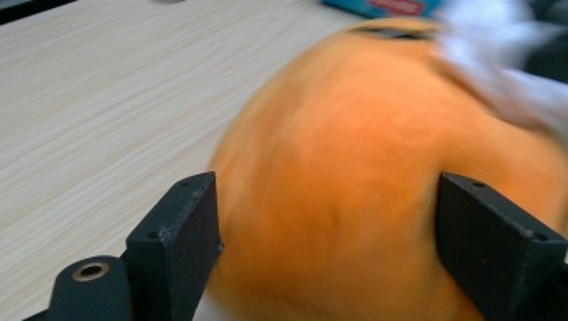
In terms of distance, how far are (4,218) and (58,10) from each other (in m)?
0.31

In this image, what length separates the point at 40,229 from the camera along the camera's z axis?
0.624 ft

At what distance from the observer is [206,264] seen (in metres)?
0.09

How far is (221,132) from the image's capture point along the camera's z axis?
9.47 inches

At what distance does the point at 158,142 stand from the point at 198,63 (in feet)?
0.33

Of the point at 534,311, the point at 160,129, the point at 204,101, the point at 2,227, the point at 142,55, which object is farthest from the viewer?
the point at 142,55

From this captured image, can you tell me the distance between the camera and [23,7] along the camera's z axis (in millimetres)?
1645

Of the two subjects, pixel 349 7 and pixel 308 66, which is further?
pixel 349 7

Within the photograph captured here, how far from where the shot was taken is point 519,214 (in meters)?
0.07

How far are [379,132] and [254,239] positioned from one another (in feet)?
0.16

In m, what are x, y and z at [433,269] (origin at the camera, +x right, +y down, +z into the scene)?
(0.037, 0.027, 0.087)

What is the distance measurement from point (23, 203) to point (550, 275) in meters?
0.24

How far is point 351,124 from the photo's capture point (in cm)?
10.8

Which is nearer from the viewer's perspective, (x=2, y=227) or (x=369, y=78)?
(x=369, y=78)

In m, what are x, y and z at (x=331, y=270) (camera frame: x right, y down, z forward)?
(0.014, 0.032, 0.101)

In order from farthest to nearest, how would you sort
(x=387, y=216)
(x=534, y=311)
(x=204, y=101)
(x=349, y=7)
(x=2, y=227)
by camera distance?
(x=349, y=7), (x=204, y=101), (x=2, y=227), (x=387, y=216), (x=534, y=311)

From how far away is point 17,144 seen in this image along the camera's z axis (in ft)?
0.80

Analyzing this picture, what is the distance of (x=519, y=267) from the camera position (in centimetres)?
6.5

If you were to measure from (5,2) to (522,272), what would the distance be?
204.8 centimetres

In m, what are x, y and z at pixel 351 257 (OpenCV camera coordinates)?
(0.019, 0.028, 0.100)

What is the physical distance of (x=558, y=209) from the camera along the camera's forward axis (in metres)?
0.09

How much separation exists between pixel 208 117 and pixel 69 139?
93 millimetres

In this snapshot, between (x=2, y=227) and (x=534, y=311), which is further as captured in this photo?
(x=2, y=227)
